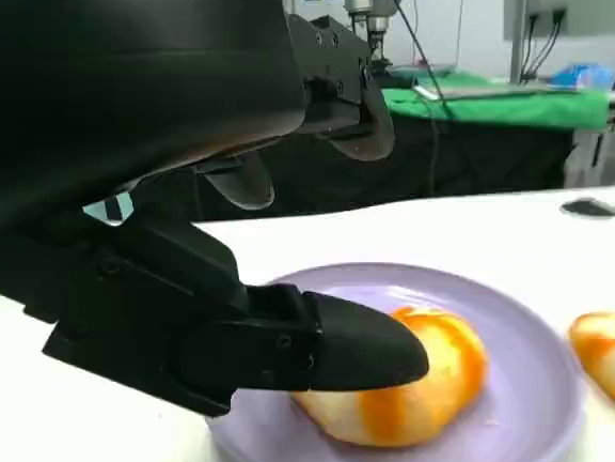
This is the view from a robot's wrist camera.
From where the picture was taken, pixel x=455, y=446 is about 191 mm away.
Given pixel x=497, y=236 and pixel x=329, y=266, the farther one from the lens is pixel x=497, y=236.
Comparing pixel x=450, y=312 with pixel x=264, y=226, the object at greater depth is pixel x=264, y=226.
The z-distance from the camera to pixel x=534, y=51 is 1227 mm.
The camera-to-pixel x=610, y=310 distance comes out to 290 mm.
